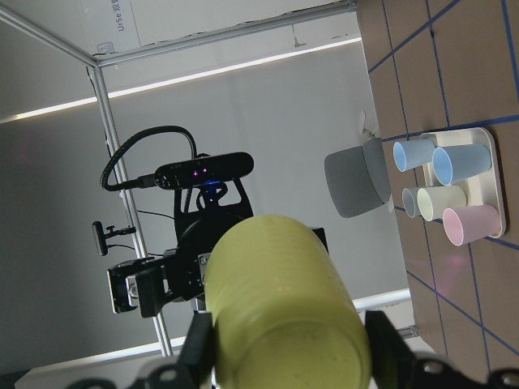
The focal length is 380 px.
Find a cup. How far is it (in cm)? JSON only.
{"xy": [467, 224], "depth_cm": 71.6}
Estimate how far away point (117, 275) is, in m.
0.230
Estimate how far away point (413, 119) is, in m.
1.019
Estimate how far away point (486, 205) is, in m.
0.741
